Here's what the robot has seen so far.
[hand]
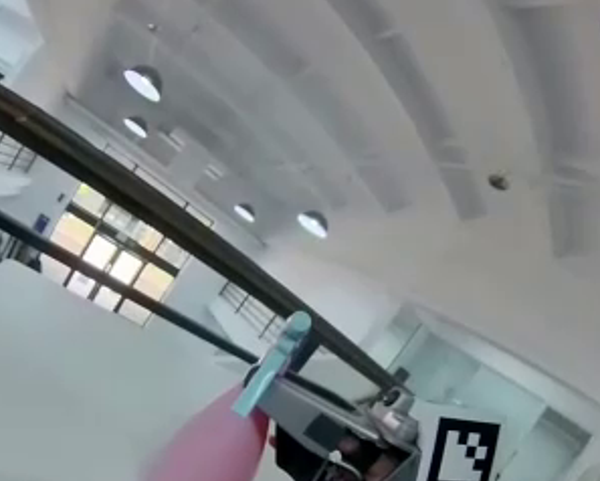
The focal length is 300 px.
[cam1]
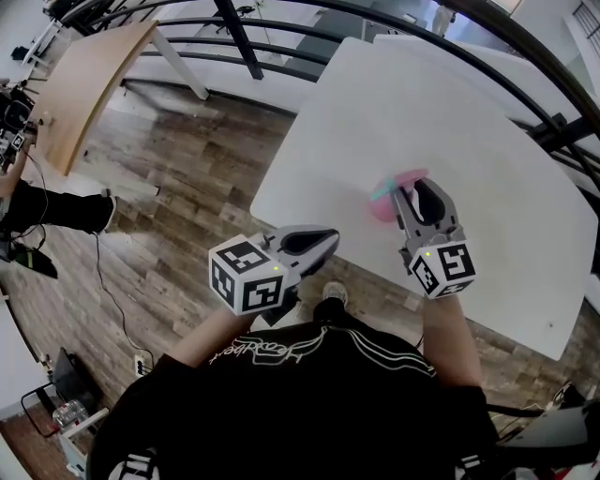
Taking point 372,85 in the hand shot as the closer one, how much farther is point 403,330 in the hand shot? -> Around 1.65 m, I think.
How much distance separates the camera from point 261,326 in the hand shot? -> It's 5.93 m away.
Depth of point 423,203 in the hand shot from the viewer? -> About 5.10 m from the camera.
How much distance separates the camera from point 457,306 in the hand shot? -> Estimated at 4.12 m.
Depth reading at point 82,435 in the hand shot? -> About 0.22 m.
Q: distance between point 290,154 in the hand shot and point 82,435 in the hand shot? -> Just about 5.81 m.
